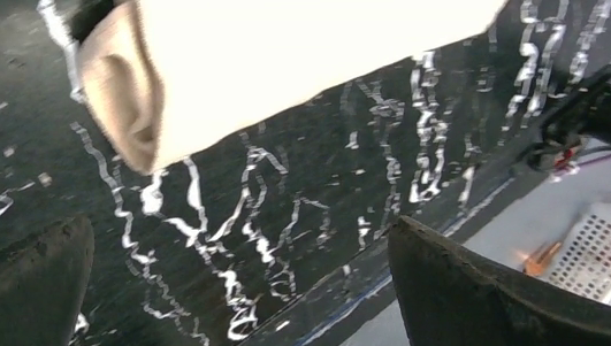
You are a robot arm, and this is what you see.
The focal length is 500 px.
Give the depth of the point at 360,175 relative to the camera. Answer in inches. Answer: Approx. 15.9 in.
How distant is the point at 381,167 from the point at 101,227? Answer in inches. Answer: Approx. 9.2 in.
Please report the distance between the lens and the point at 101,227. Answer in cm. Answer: Approx. 26.5 cm.
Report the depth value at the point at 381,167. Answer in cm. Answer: Approx. 41.8 cm.
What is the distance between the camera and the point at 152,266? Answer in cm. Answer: Approx. 30.5 cm.
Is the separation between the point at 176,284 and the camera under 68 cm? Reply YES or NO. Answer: YES.
